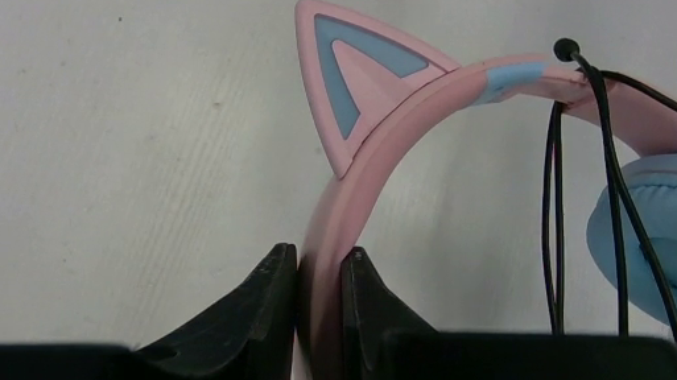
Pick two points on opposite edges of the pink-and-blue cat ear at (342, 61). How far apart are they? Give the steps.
Physical size: about 3.8 cm
Opposite edges: (296, 12), (390, 112)
Apparent size = sqrt((390 - 296)^2 + (112 - 12)^2) = 137 px
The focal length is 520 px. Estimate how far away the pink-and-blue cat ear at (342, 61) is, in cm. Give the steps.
Distance from the camera = focal length * physical size / apparent size = 520 * 3.8 / 137 = 14.4 cm
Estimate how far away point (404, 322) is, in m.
0.088
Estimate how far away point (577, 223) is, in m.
0.338
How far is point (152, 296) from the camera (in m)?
0.261
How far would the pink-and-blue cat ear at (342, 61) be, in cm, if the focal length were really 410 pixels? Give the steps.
Distance from the camera = focal length * physical size / apparent size = 410 * 3.8 / 137 = 11.4 cm
